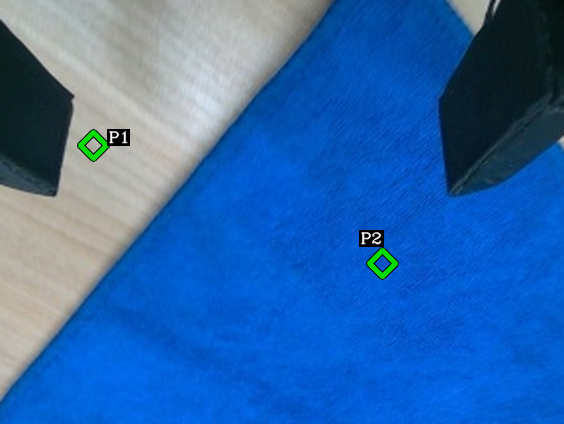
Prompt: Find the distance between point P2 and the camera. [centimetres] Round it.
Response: Approximately 16 cm.

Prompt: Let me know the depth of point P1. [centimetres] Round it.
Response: It's about 14 cm away.

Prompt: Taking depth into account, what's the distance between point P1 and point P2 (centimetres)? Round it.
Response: About 11 cm, straight-line.

